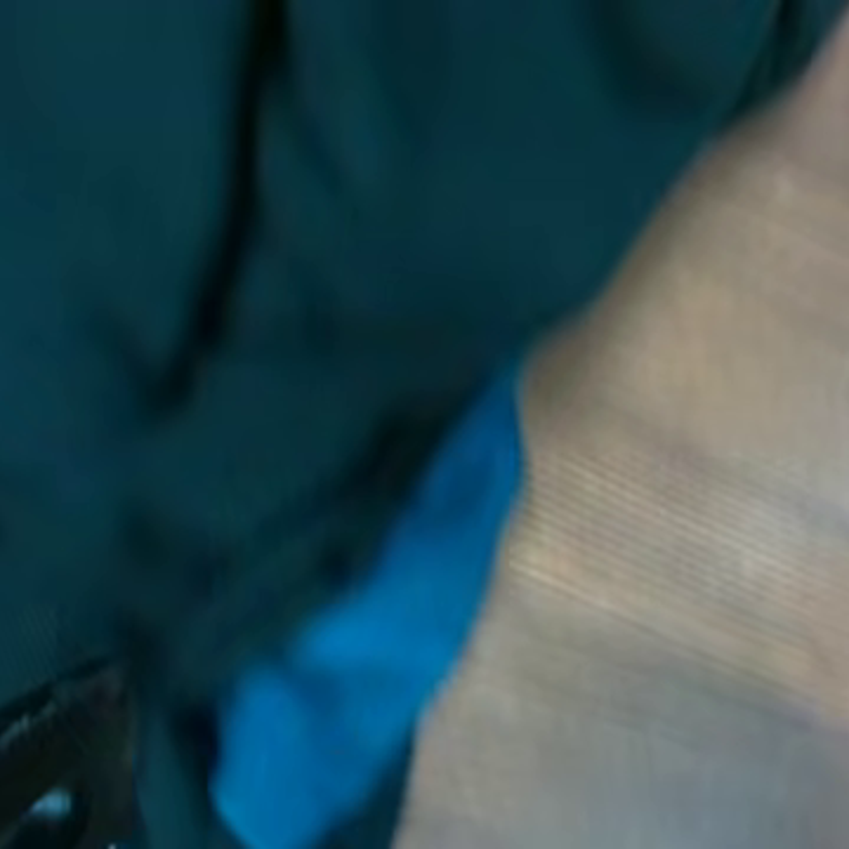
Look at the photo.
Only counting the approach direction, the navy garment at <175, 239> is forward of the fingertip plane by 5.1 centimeters.
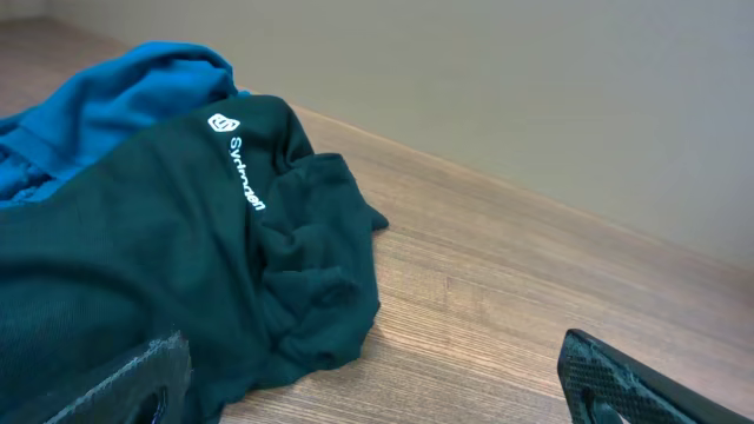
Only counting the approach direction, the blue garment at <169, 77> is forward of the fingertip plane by 26.4 centimeters.
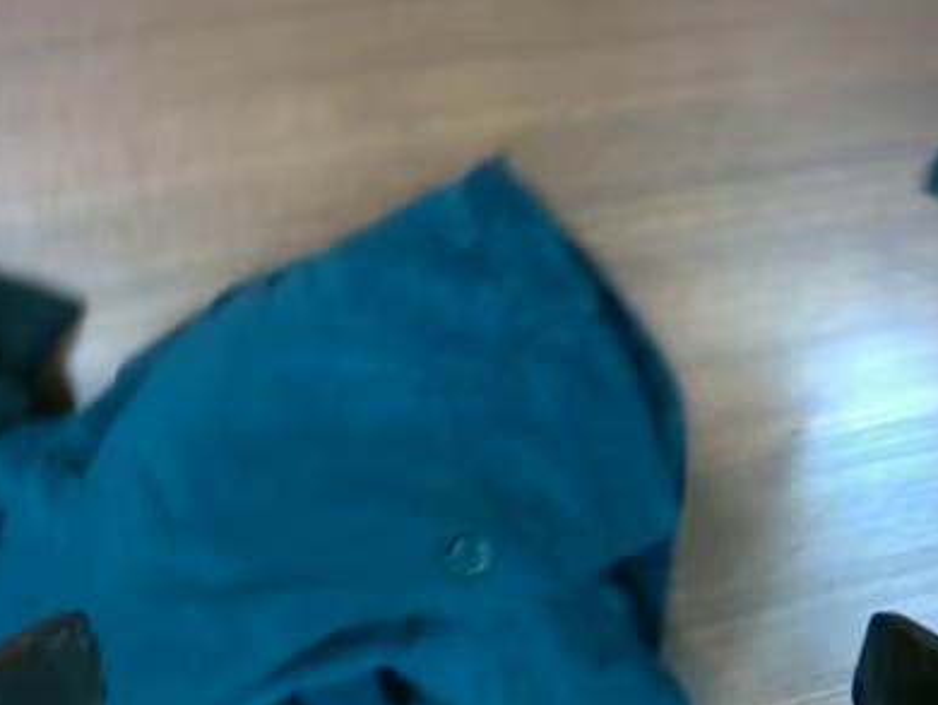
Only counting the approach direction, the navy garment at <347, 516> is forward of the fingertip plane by 14.5 centimeters.
